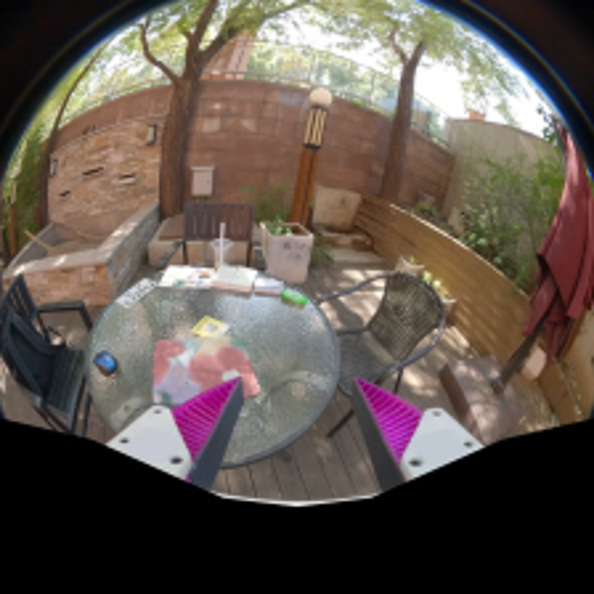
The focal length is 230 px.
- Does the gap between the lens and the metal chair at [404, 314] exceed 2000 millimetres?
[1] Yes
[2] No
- [2]
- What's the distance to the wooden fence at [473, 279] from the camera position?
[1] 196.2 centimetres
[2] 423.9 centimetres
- [1]
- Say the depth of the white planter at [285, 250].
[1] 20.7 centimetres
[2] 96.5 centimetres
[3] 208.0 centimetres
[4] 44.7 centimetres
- [3]
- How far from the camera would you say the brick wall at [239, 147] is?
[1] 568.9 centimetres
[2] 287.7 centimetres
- [2]
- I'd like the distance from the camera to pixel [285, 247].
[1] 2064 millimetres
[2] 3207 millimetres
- [1]
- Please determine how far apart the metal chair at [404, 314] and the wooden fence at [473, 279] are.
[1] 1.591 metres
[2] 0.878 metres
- [1]
